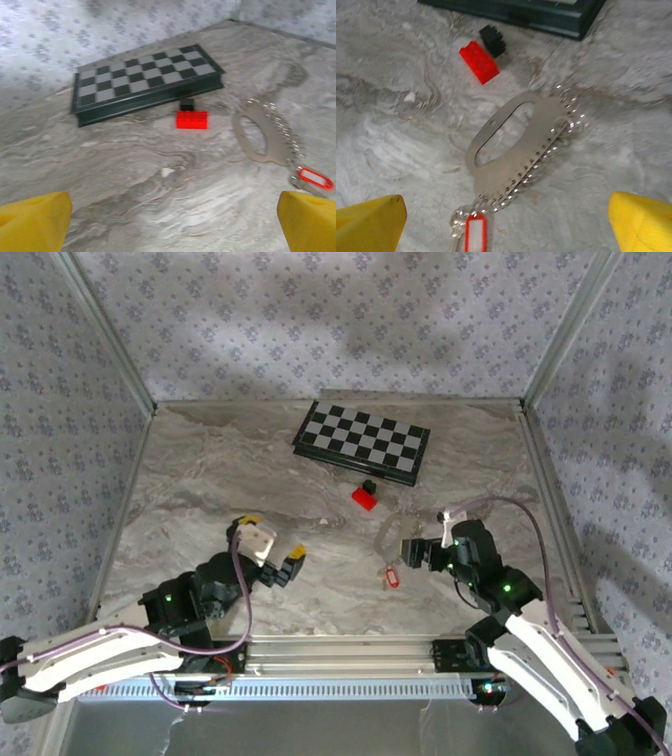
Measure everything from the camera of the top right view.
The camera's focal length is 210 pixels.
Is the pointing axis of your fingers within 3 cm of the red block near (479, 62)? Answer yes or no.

No

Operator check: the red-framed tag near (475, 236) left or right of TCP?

Left

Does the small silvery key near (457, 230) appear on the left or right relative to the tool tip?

Left

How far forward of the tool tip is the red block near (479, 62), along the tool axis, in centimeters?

22.2 cm

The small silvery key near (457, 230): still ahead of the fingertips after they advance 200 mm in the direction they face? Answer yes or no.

No

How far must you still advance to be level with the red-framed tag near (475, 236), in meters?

0.074 m

